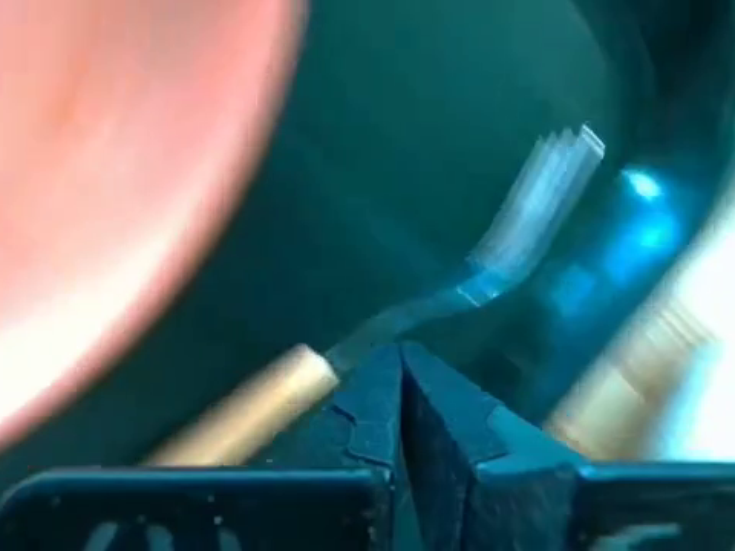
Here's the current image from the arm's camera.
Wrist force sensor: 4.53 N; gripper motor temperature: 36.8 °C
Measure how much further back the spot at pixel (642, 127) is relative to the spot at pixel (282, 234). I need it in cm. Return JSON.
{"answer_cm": 3.0}
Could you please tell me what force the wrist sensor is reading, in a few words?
It reads 4.53 N.
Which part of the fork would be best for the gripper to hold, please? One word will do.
Handle
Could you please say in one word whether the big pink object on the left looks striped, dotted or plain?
Plain
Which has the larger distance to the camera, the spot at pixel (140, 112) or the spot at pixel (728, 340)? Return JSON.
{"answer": "spot at pixel (728, 340)"}
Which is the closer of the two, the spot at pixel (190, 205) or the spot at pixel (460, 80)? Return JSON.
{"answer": "spot at pixel (190, 205)"}
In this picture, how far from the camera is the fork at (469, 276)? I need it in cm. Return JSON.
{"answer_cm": 15.4}
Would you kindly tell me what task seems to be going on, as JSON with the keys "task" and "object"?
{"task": "reaching to pick up a utensil", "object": "fork"}
